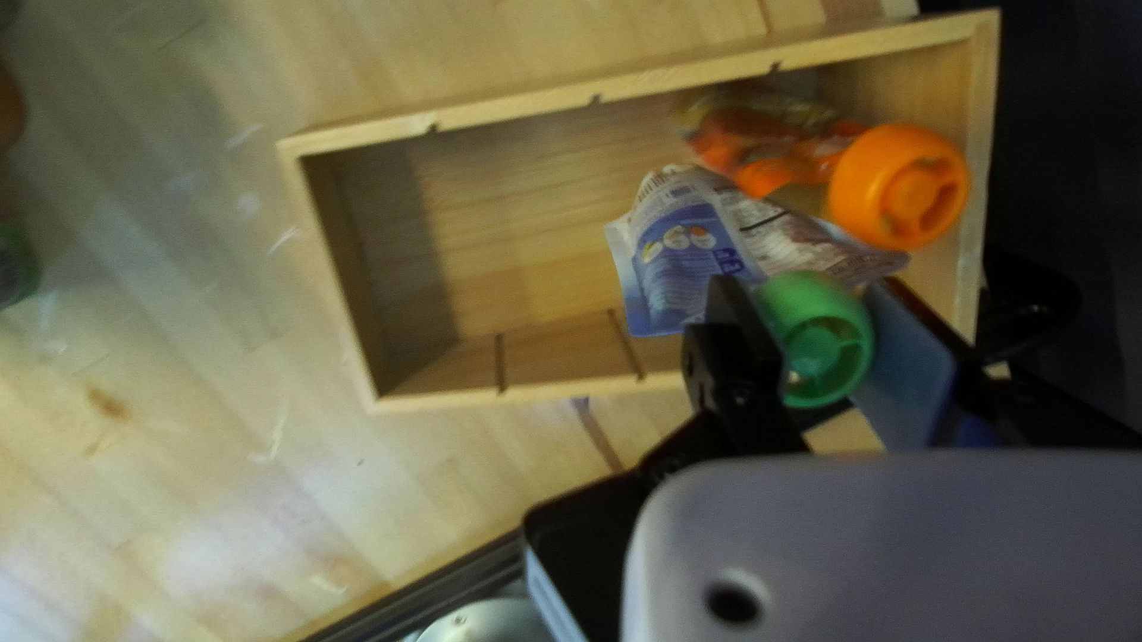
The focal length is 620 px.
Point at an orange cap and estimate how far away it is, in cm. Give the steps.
Position in the image: (898, 186)
Edge pixels: (840, 159), (958, 214)
Apparent span = sqrt((958 - 840)^2 + (214 - 159)^2) = 130 px
Actual span: about 3.3 cm
Depth = focal length * actual span / apparent span = 620 * 3.3 / 130 = 15.7 cm
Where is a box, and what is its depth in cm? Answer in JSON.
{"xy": [458, 195], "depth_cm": 30.5}
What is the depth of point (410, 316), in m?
0.325
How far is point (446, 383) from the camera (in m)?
0.293
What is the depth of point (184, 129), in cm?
28.9
